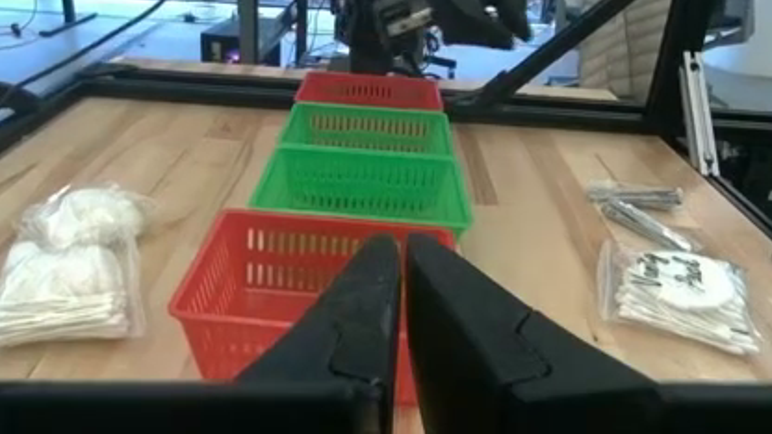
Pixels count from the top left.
How far does the green basket at x=362, y=184 sit from the gripper fingertips? 400 mm
